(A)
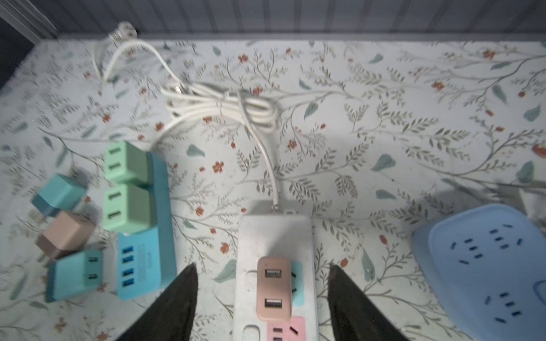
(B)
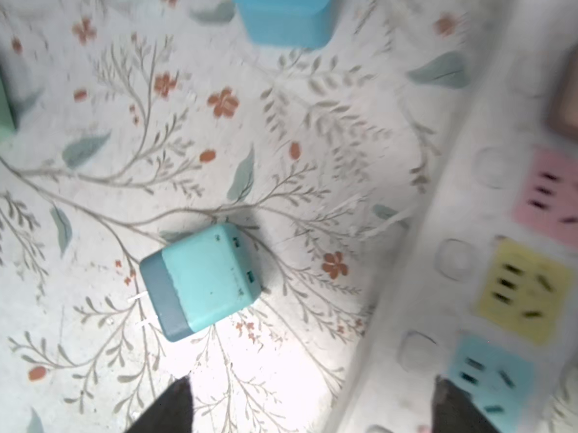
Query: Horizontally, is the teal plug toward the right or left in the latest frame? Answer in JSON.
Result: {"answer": "left"}
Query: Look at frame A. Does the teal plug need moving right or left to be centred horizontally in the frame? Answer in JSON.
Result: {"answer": "right"}
